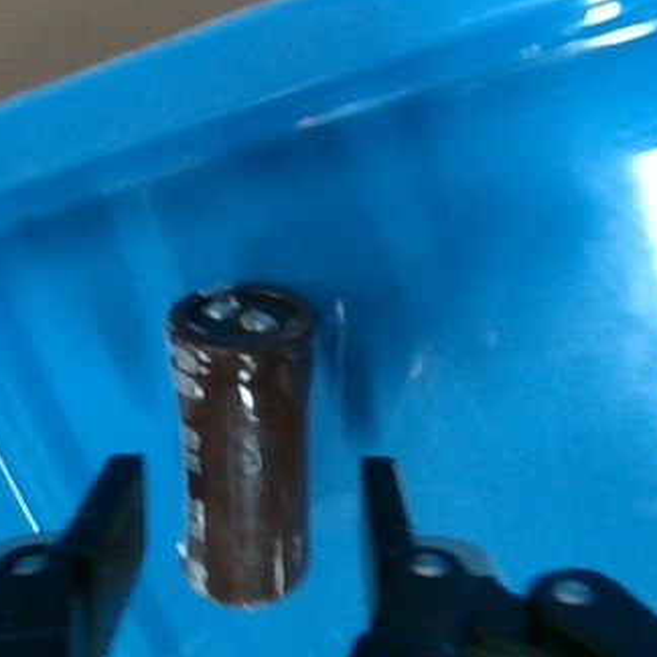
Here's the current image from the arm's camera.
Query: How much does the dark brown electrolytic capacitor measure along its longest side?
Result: About 0.068 metres
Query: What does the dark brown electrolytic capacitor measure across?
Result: About 0.025 metres
